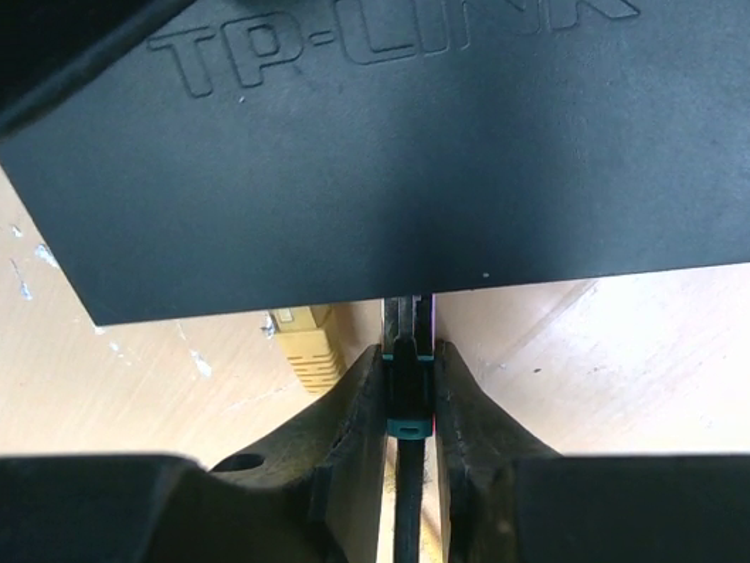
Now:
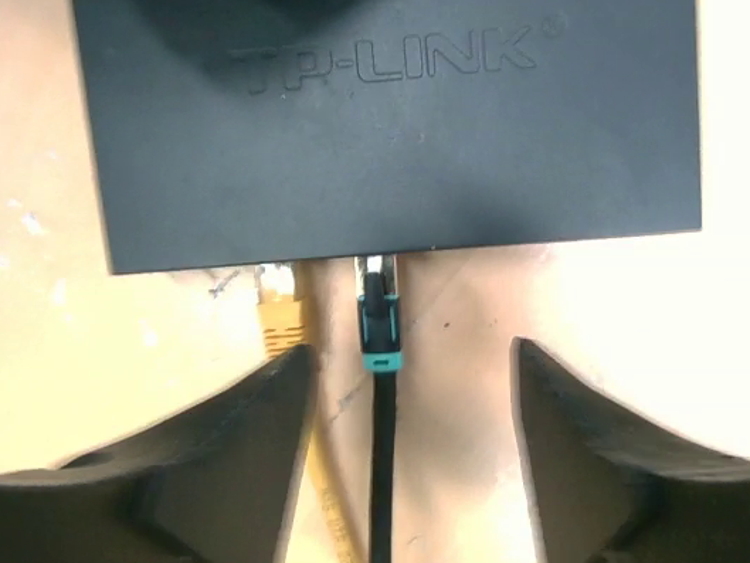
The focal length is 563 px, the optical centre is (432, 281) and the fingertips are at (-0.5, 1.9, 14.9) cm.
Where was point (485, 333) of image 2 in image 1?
[583, 378]
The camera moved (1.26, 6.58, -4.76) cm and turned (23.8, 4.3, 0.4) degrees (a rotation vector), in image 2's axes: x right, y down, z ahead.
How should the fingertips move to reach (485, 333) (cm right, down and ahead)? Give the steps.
Same point in image 1: (583, 378)
Lens distortion: small
Corrected for the turn = (583, 378) rotated by (-23.8, -4.3, -0.4) degrees = (562, 649)
Parallax in y = 649 - 333 = 316 px
Pixels from centre = 649 - 281 = 368 px
Depth = (focal length * move down - pixels from centre * move ahead) / parallax = (563 * 6.58 - 368 * (-4.76)) / 316 = (3704.54 - (-1751.68)) / 316 = 5456.22 / 316 = 17.3 cm
Right of the camera = (x - centre x) * depth / focal length = (485 - 432) * 17.3 / 563 = 1.6 cm
Down from the camera = (y - centre y) * depth / focal length = (333 - 281) * 17.3 / 563 = 1.6 cm
Offset = (right, down, depth) - fingertips = (1.6, 1.6, 17.3) - (-0.5, 1.9, 14.9) = (2.1, -0.3, 2.4) cm
If I closed now, would that point be between the fingertips? no
